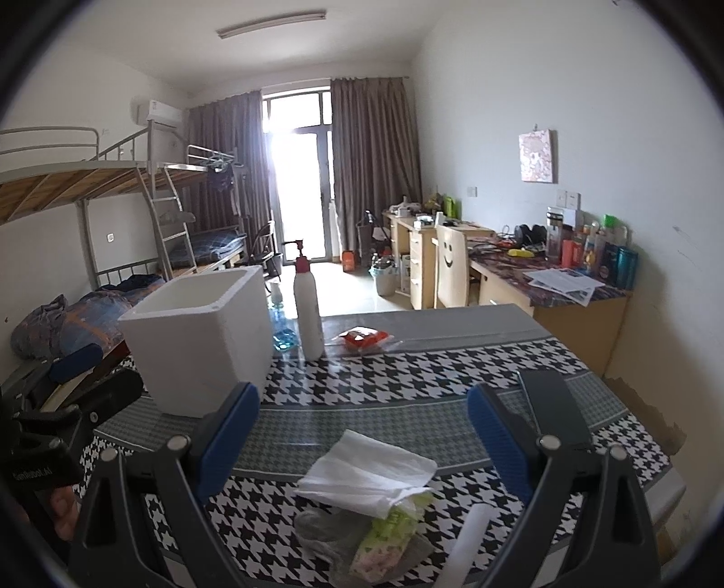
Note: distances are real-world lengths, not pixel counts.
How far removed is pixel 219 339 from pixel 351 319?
0.335 metres

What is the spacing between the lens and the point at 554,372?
1.117ft

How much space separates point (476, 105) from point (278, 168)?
276.0 cm

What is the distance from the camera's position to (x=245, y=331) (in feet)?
1.045

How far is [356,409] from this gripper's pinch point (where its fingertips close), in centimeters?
22.9

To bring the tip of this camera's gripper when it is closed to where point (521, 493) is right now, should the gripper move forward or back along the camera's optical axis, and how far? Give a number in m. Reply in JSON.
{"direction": "back", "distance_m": 0.073}

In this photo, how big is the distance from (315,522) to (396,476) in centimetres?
9.3

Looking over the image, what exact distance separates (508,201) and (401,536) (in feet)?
6.066

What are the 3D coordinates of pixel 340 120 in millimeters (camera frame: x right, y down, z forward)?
(-282, -2493, 3047)

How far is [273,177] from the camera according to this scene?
3359 millimetres

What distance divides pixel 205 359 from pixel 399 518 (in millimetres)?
252

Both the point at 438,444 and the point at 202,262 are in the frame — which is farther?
the point at 202,262

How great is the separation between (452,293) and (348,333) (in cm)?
87.3

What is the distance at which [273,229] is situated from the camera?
2.915 meters

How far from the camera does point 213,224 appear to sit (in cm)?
343.0

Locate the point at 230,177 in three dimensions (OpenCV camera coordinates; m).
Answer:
(-1.416, -1.422, 2.511)

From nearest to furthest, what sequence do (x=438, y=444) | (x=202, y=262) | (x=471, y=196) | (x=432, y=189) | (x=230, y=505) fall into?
(x=230, y=505) < (x=438, y=444) < (x=471, y=196) < (x=202, y=262) < (x=432, y=189)

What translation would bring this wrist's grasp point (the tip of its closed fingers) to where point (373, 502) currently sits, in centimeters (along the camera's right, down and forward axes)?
(0.7, 10.2, 3.5)

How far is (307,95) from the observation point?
9.816ft

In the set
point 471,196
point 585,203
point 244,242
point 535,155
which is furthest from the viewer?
point 244,242

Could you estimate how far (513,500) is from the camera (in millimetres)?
189

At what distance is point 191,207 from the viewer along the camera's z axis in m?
3.292

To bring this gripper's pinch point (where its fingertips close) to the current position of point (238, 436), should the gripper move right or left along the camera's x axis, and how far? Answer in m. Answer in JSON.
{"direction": "left", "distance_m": 0.045}

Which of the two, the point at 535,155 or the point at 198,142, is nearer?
the point at 535,155

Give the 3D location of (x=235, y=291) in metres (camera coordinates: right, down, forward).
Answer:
(-0.148, -0.020, 0.301)

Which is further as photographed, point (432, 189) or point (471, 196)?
point (432, 189)

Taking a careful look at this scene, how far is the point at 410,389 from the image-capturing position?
14.48 inches
